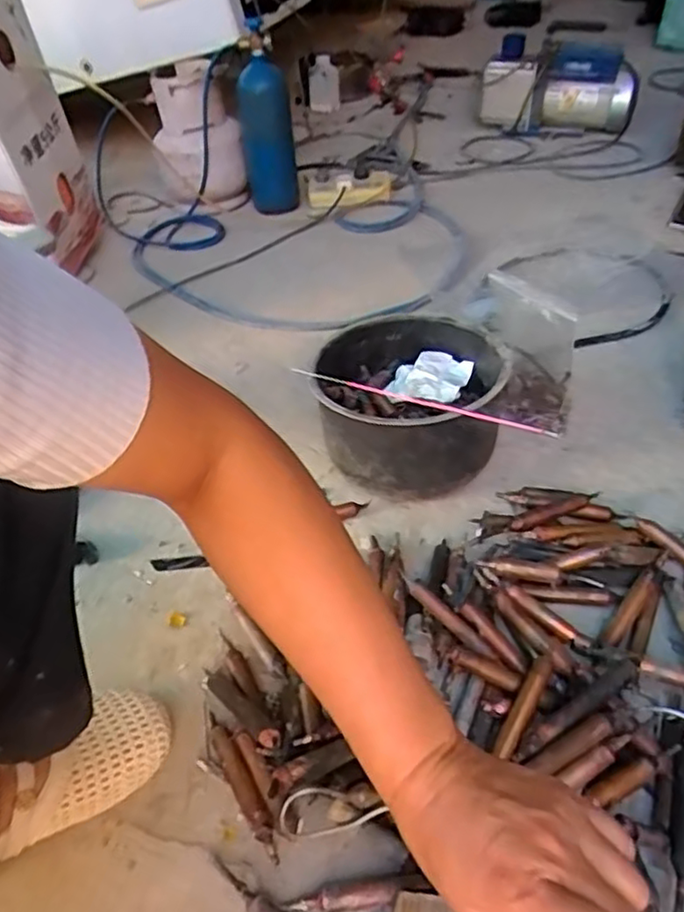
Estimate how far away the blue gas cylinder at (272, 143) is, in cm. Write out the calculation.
Edge pixels: (259, 52), (276, 214)
Real size ≈ 34.8 cm
Size in pixels = √((276 - 259)² + (214 - 52)²) = 163 px
Focal length ≈ 660 px
Distance = focal length · real size / size in pixels = 660 · 34.8 / 163 = 140.9 cm
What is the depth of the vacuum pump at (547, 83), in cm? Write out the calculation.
Edge pixels: (482, 78), (635, 99)
Real size ≈ 39.5 cm
Size in pixels = √((635 - 482)² + (99 - 78)²) = 154 px
Distance = focal length · real size / size in pixels = 660 · 39.5 / 154 = 169.3 cm
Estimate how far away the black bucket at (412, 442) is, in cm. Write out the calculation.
Edge pixels: (311, 382), (507, 382)
Real size ≈ 24.0 cm
Size in pixels = 507 - 311 = 196 px
Distance = focal length · real size / size in pixels = 660 · 24.0 / 196 = 80.8 cm
